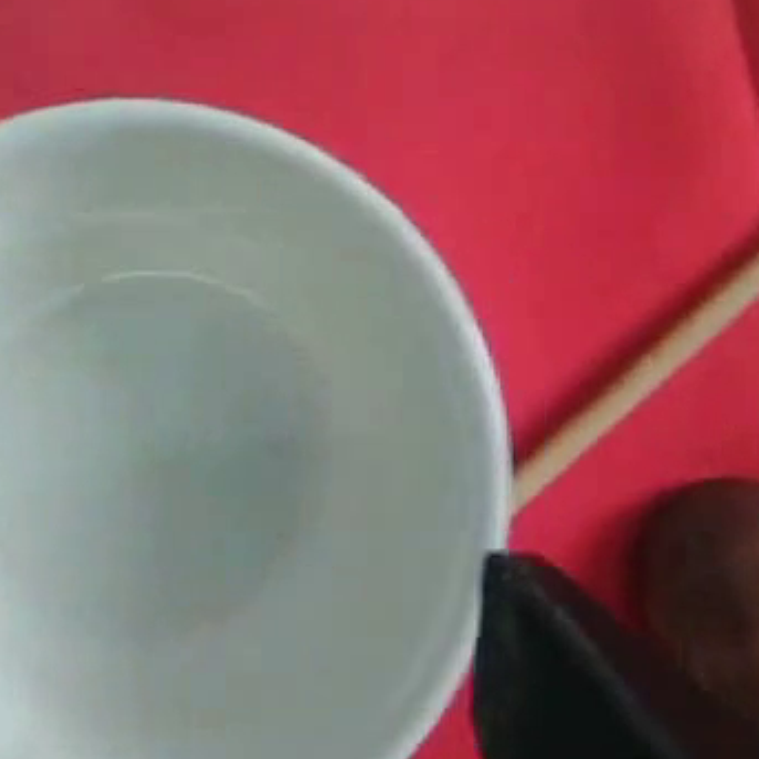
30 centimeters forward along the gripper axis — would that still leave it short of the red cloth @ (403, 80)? no
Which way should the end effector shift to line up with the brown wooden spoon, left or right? To bring the tool in line with the brown wooden spoon, nudge it right.
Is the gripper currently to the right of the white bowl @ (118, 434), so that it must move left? yes
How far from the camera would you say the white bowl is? The white bowl appears at a camera distance of 22.9 centimeters.
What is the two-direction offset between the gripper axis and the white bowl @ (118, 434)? The alignment correction needed for the white bowl @ (118, 434) in gripper coordinates is 2.4 centimeters left and 2.7 centimeters down.
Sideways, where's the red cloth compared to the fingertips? The left-right offset of the red cloth with respect to the end effector is 3.7 centimeters right.
